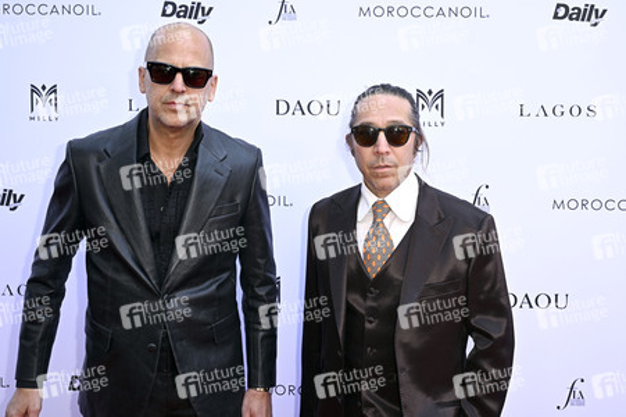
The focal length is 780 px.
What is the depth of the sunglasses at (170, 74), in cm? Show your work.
Opposite edges: (145, 67), (212, 76)
Real size ~ 15.9 cm
Size in pixels = sqrt((212 - 145)**2 + (76 - 67)**2) = 68 px
Depth = focal length * real size / size in pixels = 780 * 15.9 / 68 = 182.4 cm
